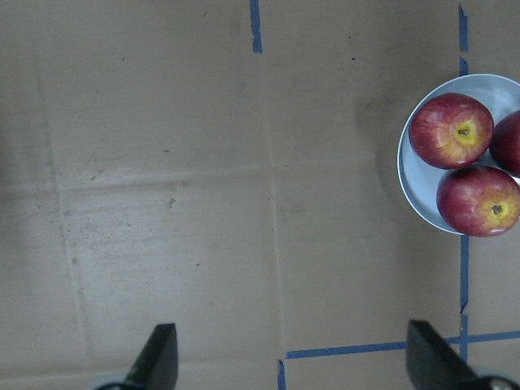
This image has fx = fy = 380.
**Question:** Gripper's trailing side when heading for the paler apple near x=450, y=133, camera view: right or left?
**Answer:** Left.

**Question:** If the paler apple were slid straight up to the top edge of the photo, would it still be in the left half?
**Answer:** No.

